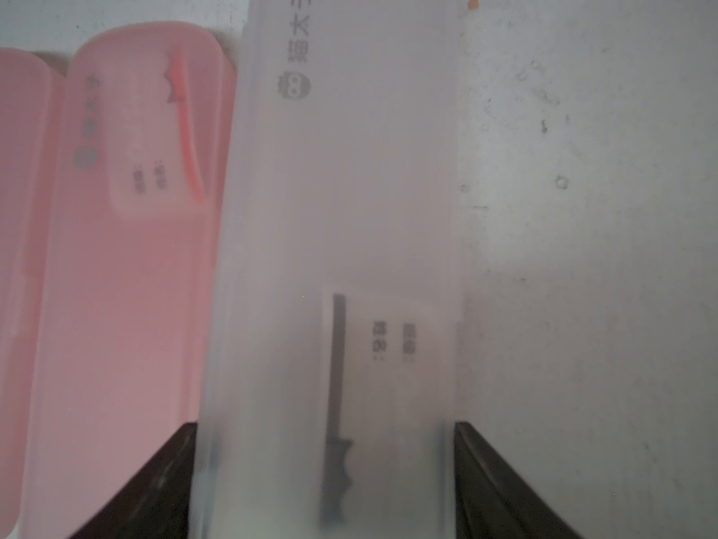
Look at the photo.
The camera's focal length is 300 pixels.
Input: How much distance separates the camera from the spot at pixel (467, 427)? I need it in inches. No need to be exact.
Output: approximately 4 inches
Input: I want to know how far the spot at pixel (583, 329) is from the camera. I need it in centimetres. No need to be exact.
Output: approximately 11 centimetres
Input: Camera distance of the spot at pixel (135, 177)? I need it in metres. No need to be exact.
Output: approximately 0.12 metres
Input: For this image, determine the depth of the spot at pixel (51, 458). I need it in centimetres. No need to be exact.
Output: approximately 12 centimetres
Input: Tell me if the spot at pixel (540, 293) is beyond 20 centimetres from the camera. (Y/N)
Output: N
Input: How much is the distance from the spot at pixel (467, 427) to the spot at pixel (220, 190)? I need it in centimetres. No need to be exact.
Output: approximately 12 centimetres
